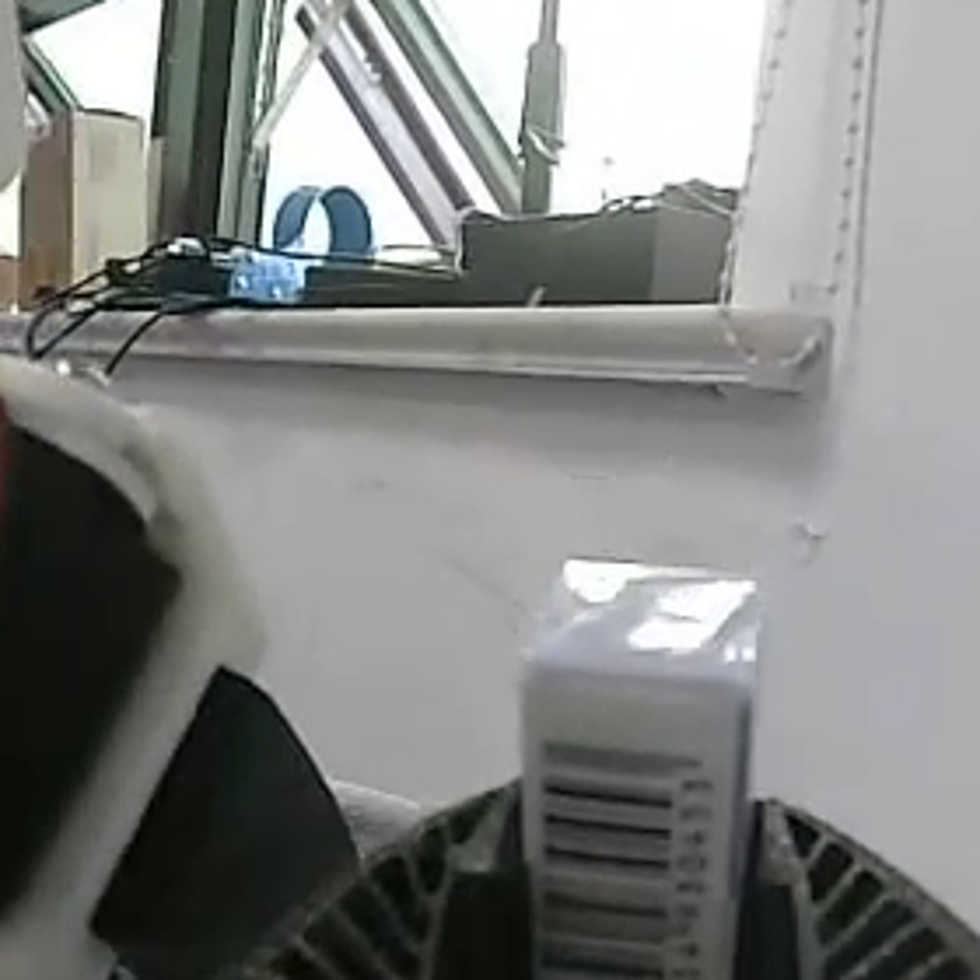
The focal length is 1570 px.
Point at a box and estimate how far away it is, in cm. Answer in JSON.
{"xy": [635, 967], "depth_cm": 12.5}
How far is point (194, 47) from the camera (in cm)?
123.4
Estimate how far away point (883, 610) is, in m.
0.584
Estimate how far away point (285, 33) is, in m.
1.250
